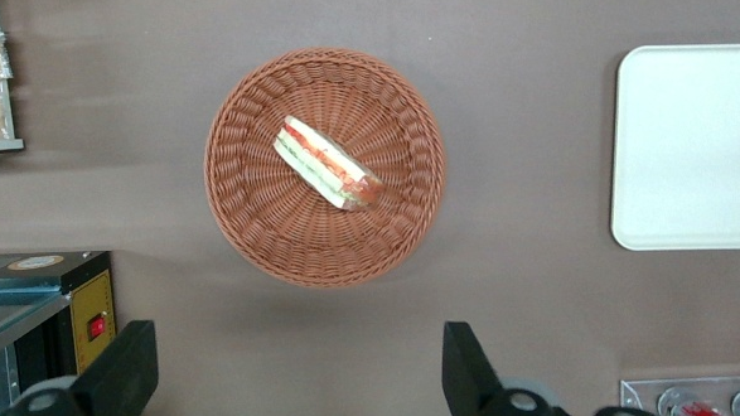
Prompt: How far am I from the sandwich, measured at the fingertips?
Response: 387mm

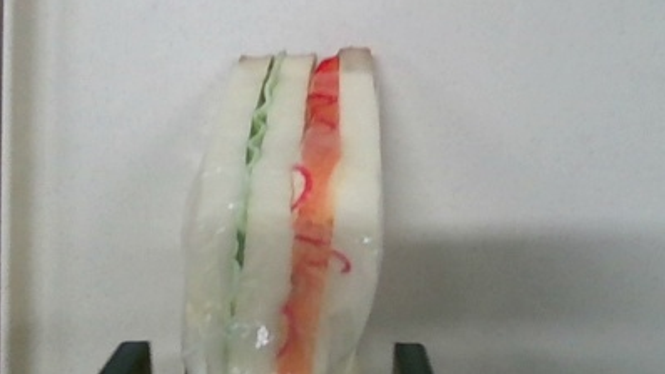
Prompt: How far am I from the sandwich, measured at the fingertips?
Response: 24mm

